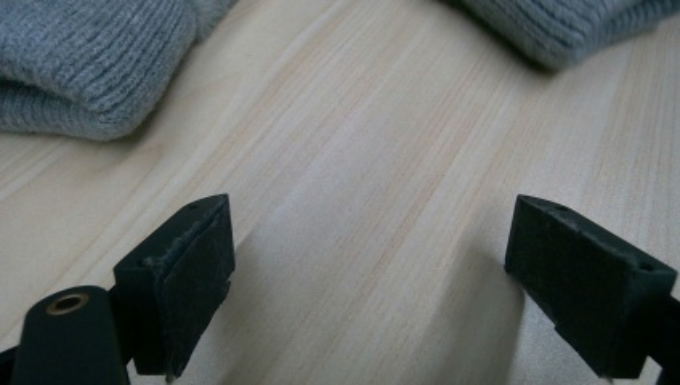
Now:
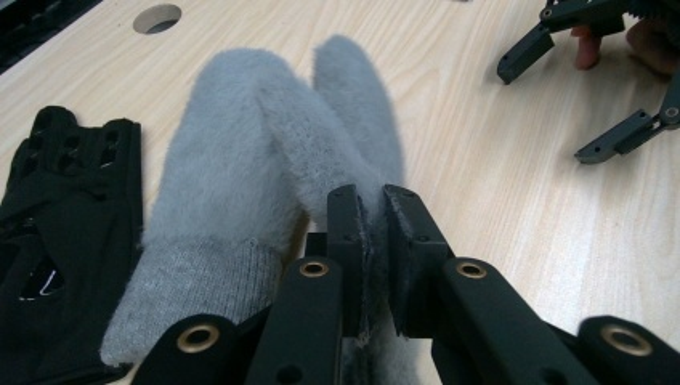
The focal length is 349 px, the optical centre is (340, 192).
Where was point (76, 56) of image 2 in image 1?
out of view
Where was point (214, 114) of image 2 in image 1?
out of view
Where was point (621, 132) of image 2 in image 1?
moved
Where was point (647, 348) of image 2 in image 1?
on the gripper
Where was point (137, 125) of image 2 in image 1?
out of view
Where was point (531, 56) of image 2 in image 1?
out of view
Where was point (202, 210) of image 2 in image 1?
out of view
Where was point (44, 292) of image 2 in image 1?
out of view
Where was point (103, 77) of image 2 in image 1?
out of view
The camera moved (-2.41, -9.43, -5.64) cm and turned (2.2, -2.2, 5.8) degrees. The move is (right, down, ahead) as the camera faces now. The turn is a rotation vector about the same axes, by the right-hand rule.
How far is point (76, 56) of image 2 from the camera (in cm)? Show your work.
Match in image 1: out of view, so can't triangulate
Depth ≈ 32.8 cm
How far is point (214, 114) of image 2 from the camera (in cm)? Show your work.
Match in image 1: out of view, so can't triangulate
Depth ≈ 22.5 cm
